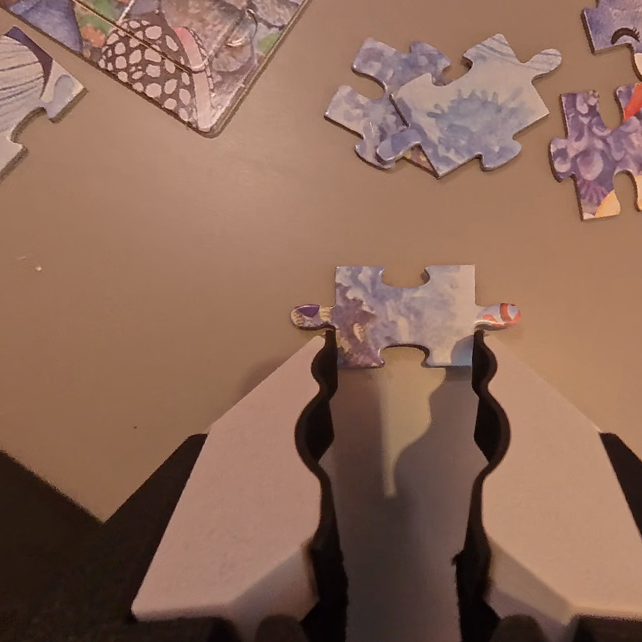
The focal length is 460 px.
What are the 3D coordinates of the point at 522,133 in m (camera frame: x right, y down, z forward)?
(0.074, -0.067, 0.167)

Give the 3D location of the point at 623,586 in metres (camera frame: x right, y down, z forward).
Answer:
(0.042, 0.037, 0.054)

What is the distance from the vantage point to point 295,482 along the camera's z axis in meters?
0.079

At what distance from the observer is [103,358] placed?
0.575ft

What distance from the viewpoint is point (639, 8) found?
0.166m

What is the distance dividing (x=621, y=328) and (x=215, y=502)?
0.143m

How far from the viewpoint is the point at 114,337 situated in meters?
0.176

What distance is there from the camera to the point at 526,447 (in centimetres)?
8.1

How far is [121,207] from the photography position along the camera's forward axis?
0.605 ft

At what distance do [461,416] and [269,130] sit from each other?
123mm

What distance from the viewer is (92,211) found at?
186 millimetres

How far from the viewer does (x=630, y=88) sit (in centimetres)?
16.1

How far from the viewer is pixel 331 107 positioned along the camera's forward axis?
17.8cm

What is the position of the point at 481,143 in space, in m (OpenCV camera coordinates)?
(0.059, -0.062, 0.166)
